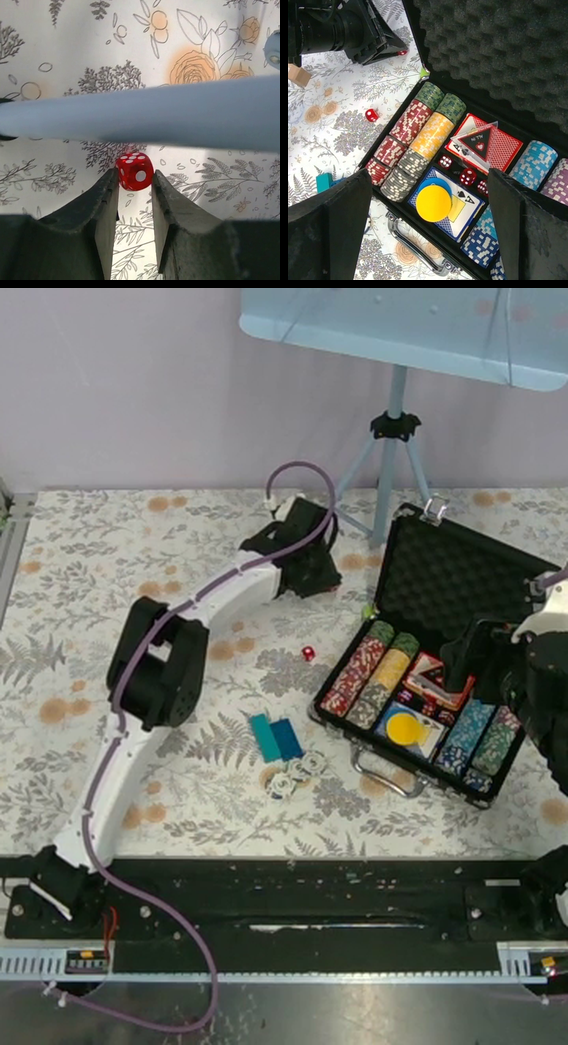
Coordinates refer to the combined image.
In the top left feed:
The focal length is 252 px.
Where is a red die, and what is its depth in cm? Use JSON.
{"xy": [134, 171], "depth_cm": 14.3}
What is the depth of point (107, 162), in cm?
14.9
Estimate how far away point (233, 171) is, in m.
0.197
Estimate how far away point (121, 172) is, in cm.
14.5
